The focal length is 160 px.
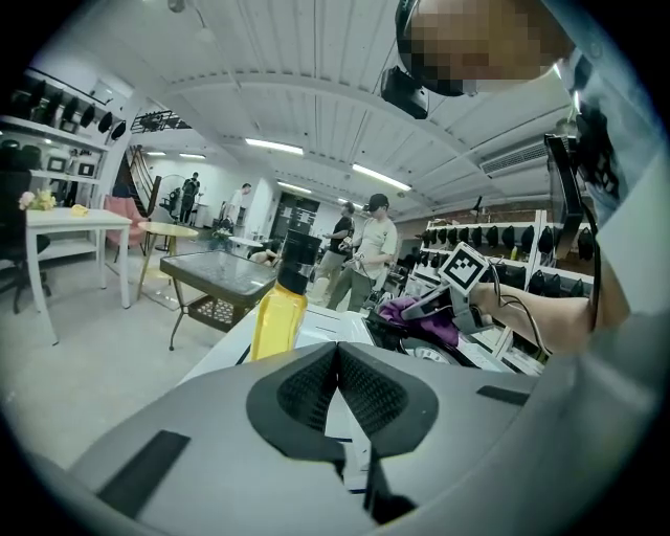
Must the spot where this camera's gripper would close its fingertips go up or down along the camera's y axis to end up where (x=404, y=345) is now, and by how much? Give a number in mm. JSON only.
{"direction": "down", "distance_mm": 85}

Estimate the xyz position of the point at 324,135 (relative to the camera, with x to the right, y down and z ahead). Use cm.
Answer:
(-20.4, -250.6, 255.4)

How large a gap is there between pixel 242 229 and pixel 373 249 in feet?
13.548

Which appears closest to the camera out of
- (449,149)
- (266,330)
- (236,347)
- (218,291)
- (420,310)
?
(266,330)

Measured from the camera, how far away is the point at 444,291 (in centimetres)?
24.9

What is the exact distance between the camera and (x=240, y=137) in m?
3.002

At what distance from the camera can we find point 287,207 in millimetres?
4721

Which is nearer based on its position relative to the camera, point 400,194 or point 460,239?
point 460,239

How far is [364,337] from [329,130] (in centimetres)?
333.5

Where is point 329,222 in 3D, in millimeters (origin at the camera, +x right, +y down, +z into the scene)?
(-167, -1334, 4859)

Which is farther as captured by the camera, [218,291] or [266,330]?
[218,291]

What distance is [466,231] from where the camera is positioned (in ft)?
6.081

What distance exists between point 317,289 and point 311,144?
321.1 cm

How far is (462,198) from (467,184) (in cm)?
50.2

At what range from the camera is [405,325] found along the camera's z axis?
30.6 centimetres

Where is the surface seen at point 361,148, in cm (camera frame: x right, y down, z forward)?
(53.1, -229.1, 266.5)

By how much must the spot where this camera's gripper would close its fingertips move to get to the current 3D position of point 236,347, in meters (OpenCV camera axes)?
(-0.174, 0.086, 0.114)

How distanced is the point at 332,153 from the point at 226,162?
10.683 ft

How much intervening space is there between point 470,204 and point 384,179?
1881 mm

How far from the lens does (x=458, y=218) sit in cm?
283.4

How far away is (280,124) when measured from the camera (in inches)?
93.45

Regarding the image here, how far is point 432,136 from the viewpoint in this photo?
1515mm

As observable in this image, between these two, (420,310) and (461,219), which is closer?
(420,310)

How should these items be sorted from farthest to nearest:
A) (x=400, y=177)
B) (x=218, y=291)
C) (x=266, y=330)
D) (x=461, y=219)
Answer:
(x=400, y=177), (x=461, y=219), (x=218, y=291), (x=266, y=330)

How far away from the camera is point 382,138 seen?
7.250ft

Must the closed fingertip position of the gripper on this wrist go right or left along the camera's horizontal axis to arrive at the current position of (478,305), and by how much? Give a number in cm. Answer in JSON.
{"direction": "right", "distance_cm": 25.2}

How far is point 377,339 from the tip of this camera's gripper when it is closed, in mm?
169
